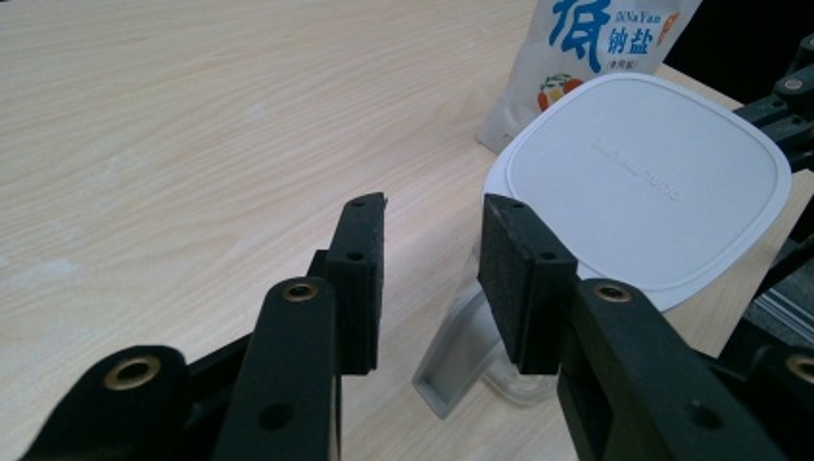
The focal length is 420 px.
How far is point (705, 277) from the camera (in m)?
0.118
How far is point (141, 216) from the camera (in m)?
0.252
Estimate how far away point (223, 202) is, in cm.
26.7
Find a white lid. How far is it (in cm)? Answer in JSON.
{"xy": [653, 179], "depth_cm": 13.5}
